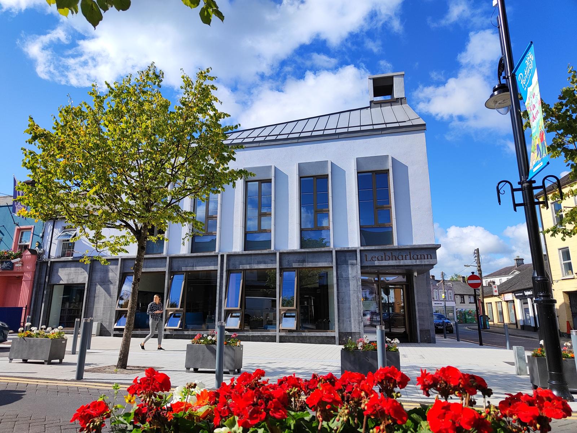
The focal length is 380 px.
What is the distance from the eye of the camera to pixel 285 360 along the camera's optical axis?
1084 centimetres

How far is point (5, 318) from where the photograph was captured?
61.3 feet

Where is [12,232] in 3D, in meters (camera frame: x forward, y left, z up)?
(23.55, 17.15, -1.00)

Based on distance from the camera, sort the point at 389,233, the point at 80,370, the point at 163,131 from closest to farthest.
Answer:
the point at 80,370
the point at 163,131
the point at 389,233

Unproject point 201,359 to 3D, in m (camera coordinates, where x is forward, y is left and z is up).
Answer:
(8.43, 1.95, -3.19)

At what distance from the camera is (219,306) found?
17.7m

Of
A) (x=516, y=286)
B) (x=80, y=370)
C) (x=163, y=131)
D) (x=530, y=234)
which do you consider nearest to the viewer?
(x=530, y=234)

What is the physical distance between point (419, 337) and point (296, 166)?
967 cm

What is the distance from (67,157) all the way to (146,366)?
5.43 m

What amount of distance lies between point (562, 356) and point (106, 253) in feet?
67.7

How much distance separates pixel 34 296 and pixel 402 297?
63.4 ft

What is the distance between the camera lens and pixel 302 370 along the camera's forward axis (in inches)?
348

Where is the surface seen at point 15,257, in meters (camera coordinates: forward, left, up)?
(21.69, 15.63, -2.34)

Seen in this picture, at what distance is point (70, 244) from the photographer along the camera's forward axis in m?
21.6

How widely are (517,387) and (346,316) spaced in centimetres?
945

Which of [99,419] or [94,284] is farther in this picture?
[94,284]

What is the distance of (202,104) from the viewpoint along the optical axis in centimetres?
977

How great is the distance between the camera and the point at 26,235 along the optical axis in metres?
23.3

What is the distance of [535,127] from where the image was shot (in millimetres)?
5746

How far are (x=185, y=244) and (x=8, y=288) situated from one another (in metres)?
12.2

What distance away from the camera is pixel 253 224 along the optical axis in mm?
18781

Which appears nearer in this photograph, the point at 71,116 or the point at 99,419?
the point at 99,419
